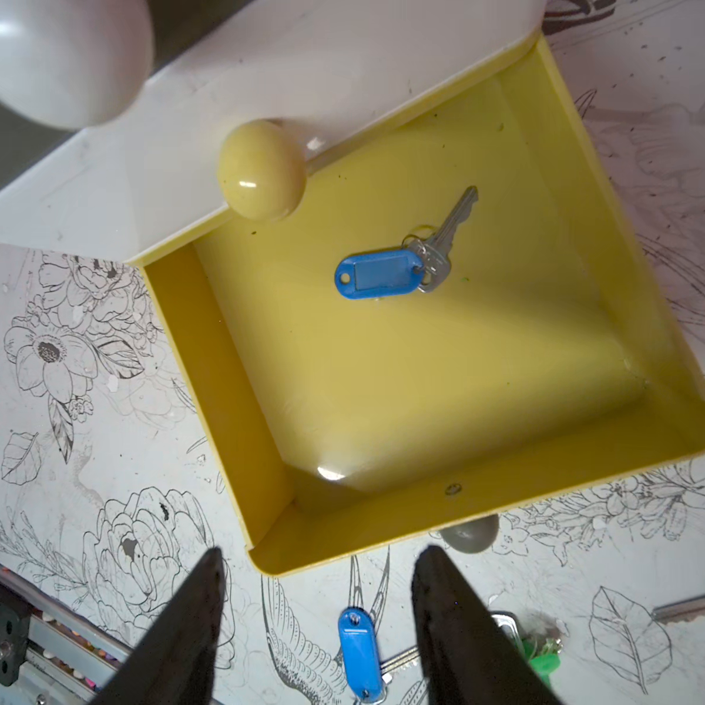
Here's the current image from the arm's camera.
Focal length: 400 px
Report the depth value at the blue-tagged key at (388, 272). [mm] Its depth is about 216 millimeters.
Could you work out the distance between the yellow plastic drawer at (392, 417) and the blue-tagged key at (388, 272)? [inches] roughly 3.0 inches
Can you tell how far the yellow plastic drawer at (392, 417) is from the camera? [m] Roughly 0.225 meters from the viewpoint.
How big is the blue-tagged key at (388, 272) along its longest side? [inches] It's 1.9 inches long.
